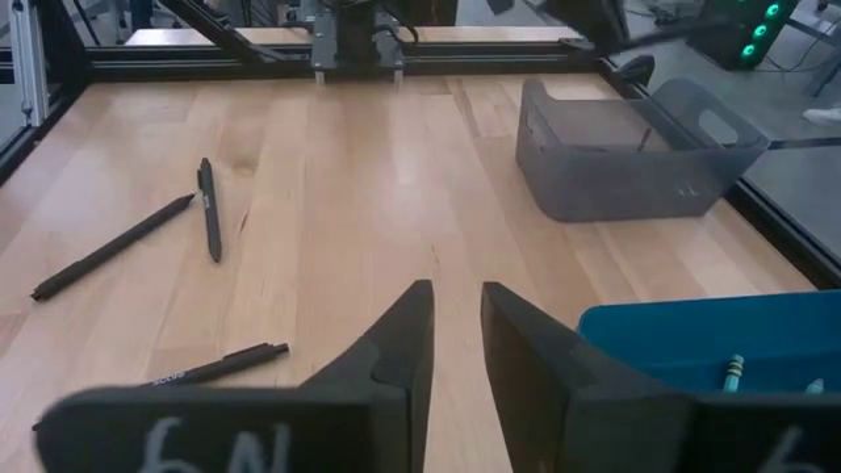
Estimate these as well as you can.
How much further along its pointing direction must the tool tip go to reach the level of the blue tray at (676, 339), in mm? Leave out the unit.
142
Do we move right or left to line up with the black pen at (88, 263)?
left
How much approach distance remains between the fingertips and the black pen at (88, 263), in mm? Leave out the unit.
208
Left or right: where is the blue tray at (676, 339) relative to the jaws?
right
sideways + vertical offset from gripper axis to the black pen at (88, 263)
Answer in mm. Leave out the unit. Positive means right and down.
-274, 83
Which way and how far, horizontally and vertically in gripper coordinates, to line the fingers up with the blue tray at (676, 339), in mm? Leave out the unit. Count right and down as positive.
158, 107
